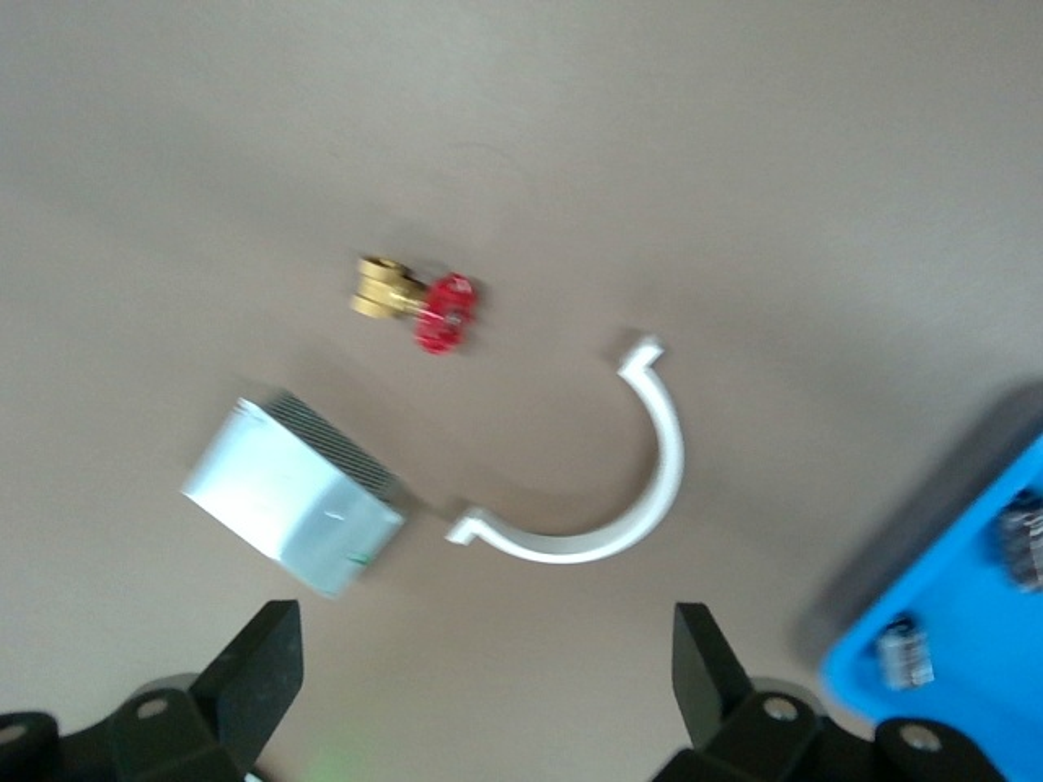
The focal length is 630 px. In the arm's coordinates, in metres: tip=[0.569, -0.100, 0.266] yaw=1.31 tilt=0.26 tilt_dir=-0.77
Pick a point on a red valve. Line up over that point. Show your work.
Red valve: pixel (447, 313)
Spot straight below the gripper: (562, 366)
Gap right in the image ≈ -0.066 m
Gap up in the image ≈ 0.042 m
Image right, in the arm's axes = (cos(yaw), sin(yaw)) = (cos(1.31), sin(1.31)) = (0.258, 0.966)
Image up, in the arm's axes = (-sin(yaw), cos(yaw)) = (-0.966, 0.258)
Move = gap right · image right + gap up · image up = -0.066 · (0.258, 0.966) + 0.042 · (-0.966, 0.258) = (-0.058, -0.053) m
New position = tip + move = (0.569, -0.100) + (-0.058, -0.053) = (0.511, -0.153) m
Distance to move = √((-0.058)² + (-0.053)²) = 0.079 m
Lined up before the move (within 0.02 m)? 0.079 ≥ 0.02, so no
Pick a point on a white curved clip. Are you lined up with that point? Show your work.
White curved clip: pixel (556, 549)
Spot straight below the gripper: (562, 366)
Gap right in the image ≈ -0.004 m
Gap up in the image ≈ -0.130 m
Image right, in the arm's axes = (cos(yaw), sin(yaw)) = (cos(1.31), sin(1.31)) = (0.258, 0.966)
Image up, in the arm's axes = (-sin(yaw), cos(yaw)) = (-0.966, 0.258)
Move = gap right · image right + gap up · image up = -0.004 · (0.258, 0.966) + (-0.130) · (-0.966, 0.258) = (0.125, -0.037) m
New position = tip + move = (0.569, -0.100) + (0.125, -0.037) = (0.694, -0.137) m
Distance to move = √(0.125² + (-0.037)²) = 0.130 m
Lined up (within 0.02 m)? 0.130 ≥ 0.02, so no
